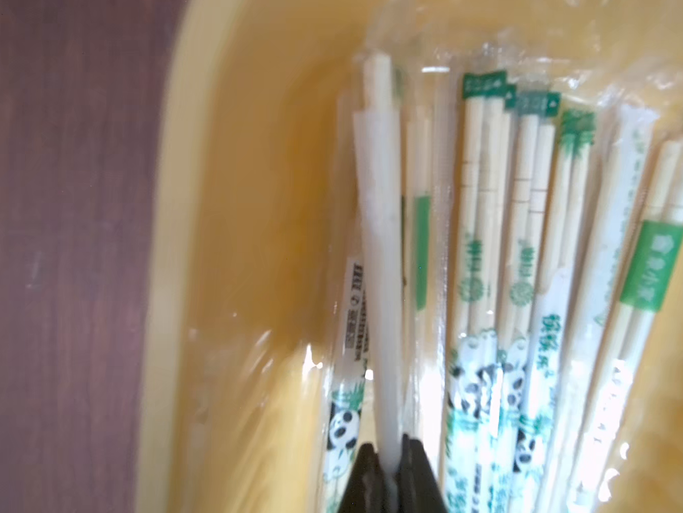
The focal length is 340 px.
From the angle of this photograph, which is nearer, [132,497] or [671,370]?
[671,370]

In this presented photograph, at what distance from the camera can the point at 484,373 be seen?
10.5 centimetres

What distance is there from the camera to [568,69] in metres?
0.084

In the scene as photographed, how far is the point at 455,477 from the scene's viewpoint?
0.375 ft

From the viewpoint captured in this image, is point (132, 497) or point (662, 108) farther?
point (132, 497)

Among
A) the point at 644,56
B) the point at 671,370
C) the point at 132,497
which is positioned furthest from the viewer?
the point at 132,497

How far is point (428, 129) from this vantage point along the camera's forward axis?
0.300 feet

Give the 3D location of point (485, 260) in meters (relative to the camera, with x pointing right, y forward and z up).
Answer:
(0.043, 0.096, -0.001)

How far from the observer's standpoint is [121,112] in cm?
11.1

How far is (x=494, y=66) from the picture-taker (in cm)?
8.5

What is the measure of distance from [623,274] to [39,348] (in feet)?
0.635

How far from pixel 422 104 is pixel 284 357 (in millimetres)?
86

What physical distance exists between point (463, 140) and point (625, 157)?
47 mm

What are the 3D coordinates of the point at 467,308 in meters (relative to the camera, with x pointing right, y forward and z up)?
(0.039, 0.100, -0.015)

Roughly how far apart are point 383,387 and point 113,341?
3.84 inches

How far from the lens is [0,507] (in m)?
0.152

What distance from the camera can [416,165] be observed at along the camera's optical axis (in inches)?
3.68
